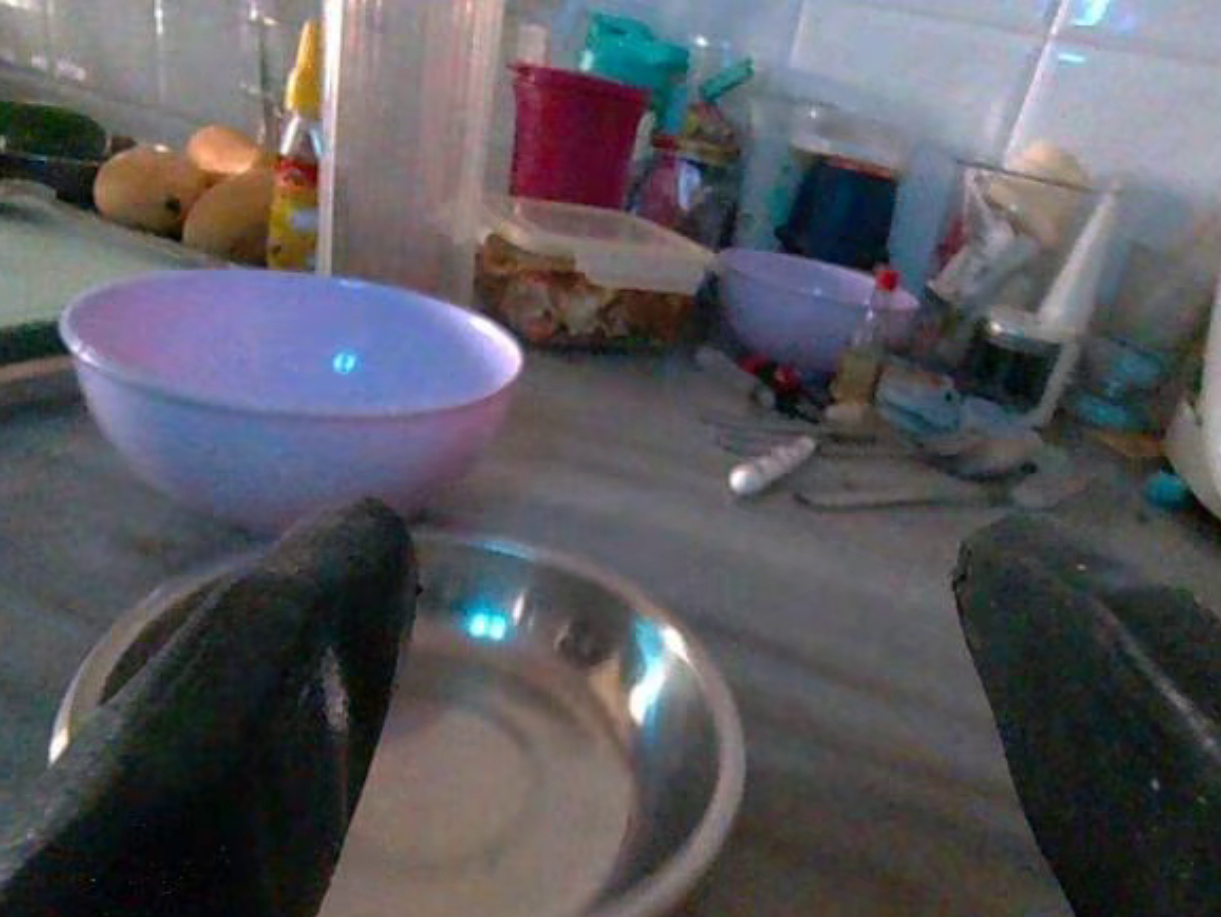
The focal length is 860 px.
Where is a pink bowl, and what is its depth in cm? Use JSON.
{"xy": [410, 381], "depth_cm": 35.6}
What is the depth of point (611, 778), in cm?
20.8
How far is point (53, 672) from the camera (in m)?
0.222
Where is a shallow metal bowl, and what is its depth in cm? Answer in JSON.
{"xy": [550, 797], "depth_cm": 20.3}
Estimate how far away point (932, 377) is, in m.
0.606
